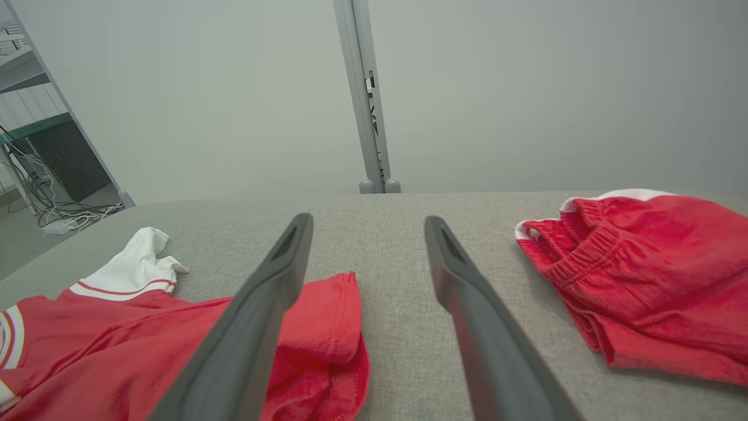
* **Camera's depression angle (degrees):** 30
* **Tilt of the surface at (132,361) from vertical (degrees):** 79
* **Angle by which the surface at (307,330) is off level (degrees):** 20
